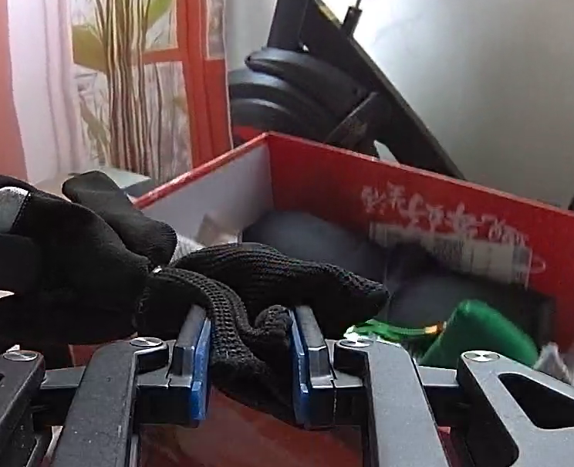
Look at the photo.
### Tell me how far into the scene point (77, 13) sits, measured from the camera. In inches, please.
~24.9 inches.

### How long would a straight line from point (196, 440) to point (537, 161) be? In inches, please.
~39.7 inches.

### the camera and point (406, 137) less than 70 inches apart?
Yes.

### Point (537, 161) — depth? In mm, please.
~1097 millimetres.

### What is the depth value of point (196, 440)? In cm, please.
~30.0 centimetres.

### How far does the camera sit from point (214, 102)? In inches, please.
~35.3 inches.

